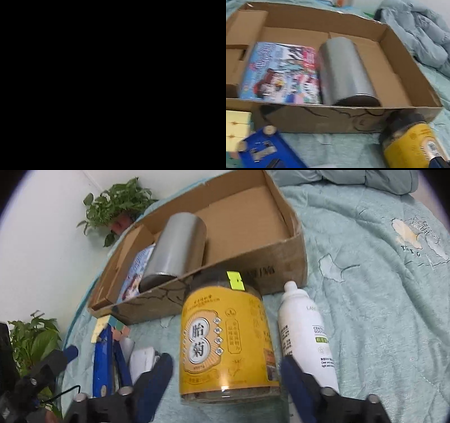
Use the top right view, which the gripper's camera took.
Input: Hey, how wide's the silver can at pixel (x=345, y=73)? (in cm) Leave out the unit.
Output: 7.8
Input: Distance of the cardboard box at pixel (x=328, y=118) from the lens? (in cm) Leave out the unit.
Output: 24.1
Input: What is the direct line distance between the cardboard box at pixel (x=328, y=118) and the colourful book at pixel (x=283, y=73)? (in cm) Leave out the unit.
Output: 11.7
